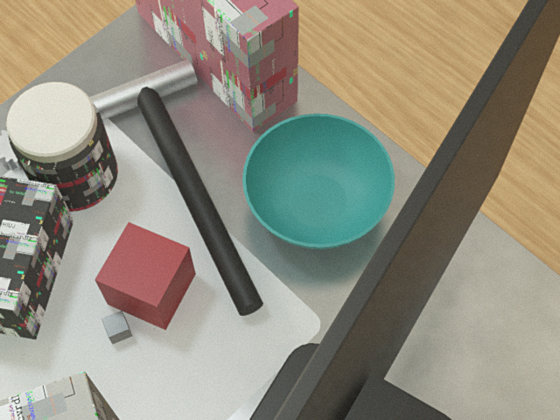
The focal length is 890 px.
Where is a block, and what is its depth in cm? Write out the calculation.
Position in the image: (116, 327)
Edges: (112, 315), (121, 339)
Apparent size = √((121 - 112)² + (339 - 315)²) = 26 px
Physical size ≈ 2.4 cm
Depth = focal length · physical size / apparent size = 890 · 2.4 / 26 = 82.2 cm
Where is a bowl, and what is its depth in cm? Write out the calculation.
Position in the image: (318, 180)
Edges: (242, 181), (394, 181)
Apparent size = 394 - 242 = 152 px
Physical size ≈ 14.3 cm
Depth = focal length · physical size / apparent size = 890 · 14.3 / 152 = 83.7 cm
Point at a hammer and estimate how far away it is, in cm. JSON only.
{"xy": [184, 171], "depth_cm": 87.1}
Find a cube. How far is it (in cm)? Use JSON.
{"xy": [146, 276], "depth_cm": 78.2}
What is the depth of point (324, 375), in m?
0.33
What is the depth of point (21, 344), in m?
0.82
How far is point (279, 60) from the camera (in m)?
0.85
